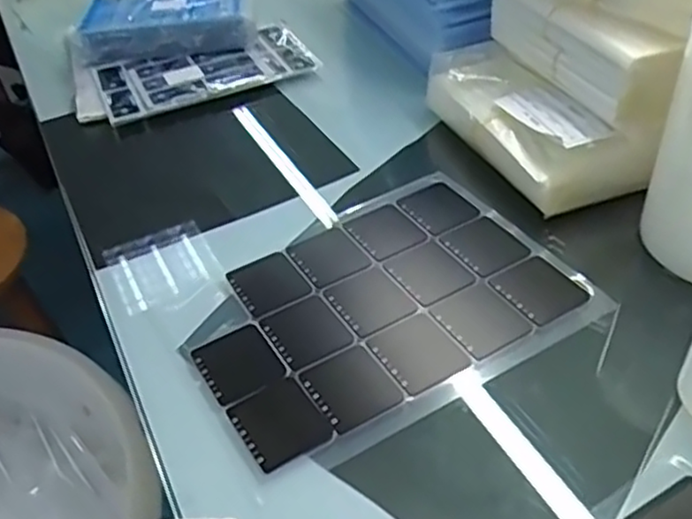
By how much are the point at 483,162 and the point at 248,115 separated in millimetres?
263

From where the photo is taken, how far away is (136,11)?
806 millimetres

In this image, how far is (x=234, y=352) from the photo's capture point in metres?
0.47

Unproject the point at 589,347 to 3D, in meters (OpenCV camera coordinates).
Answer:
(0.226, 0.082, 0.657)

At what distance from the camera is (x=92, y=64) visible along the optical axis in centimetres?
77.2

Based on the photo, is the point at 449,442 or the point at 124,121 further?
the point at 124,121

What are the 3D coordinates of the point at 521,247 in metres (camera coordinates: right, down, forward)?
(0.134, -0.009, 0.536)

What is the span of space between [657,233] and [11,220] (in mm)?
972

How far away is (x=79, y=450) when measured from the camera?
2.487 feet

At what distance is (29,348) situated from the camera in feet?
2.49

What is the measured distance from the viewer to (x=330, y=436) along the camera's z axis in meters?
0.42

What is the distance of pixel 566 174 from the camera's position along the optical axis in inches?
21.15

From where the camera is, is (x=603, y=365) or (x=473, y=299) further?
(x=603, y=365)

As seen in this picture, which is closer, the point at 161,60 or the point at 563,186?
the point at 563,186

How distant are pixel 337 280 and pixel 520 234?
6.02 inches

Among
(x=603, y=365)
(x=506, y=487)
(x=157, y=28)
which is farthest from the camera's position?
(x=157, y=28)

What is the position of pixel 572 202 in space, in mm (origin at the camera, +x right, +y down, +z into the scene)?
(176, -44, 550)

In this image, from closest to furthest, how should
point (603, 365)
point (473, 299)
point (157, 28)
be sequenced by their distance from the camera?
point (473, 299), point (603, 365), point (157, 28)

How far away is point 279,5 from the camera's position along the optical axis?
52.55 inches

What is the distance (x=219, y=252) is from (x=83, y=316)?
3.706 feet

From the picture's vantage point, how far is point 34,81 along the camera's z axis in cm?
78.4

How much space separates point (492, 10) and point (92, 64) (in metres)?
0.44

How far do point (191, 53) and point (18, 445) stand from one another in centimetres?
48.8
